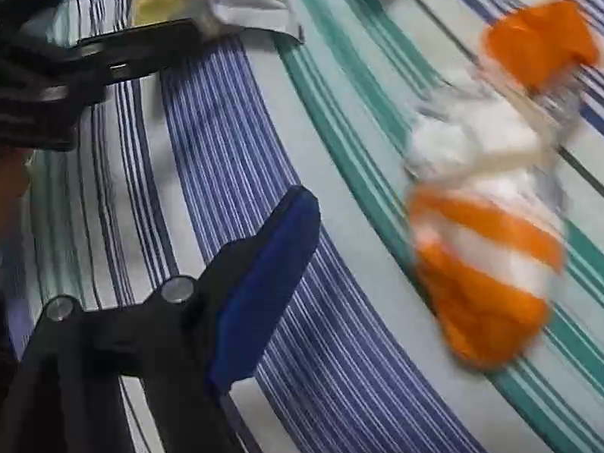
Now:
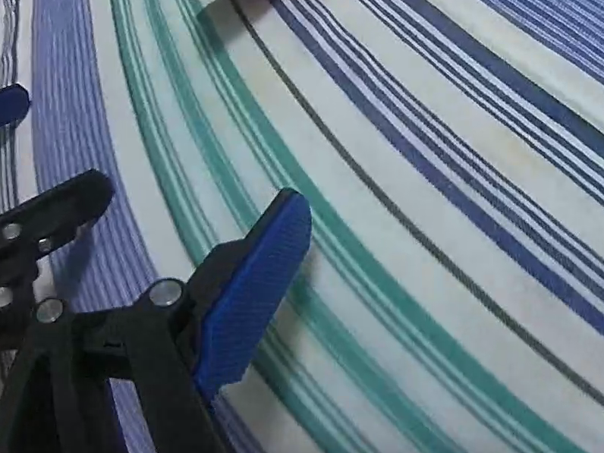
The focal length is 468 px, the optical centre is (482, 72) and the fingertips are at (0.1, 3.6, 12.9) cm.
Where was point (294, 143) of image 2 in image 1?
[469, 102]
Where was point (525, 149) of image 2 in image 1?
out of view
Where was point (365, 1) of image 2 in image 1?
out of view
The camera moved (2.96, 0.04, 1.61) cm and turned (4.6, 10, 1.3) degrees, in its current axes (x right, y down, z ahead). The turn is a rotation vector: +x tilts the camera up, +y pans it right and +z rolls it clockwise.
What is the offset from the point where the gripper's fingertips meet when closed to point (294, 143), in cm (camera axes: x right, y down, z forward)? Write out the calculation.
Match in image 1: (469, 102)
Lens distortion: too large to triangulate
Depth by eye ≈ 14.3 cm
Right of the camera ≈ -6.2 cm
Down from the camera ≈ 2.3 cm
From the fingertips = (right, down, depth) - fingertips = (-6.2, 2.3, 14.3) - (0.1, 3.6, 12.9) = (-6.3, -1.3, 1.4) cm
Between the fingers? no
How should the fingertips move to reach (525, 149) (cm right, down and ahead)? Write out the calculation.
Match in image 1: out of view, so can't triangulate
Depth by eye ≈ 13.9 cm
Right of the camera = (x - centre x) * depth / focal length = (525 - 482) * 13.9 / 468 = 1.3 cm
Down from the camera = (y - centre y) * depth / focal length = (149 - 72) * 13.9 / 468 = 2.3 cm
From the fingertips = (right, down, depth) - fingertips = (1.3, 2.3, 13.9) - (0.1, 3.6, 12.9) = (1.2, -1.3, 1.0) cm
Between the fingers? maybe
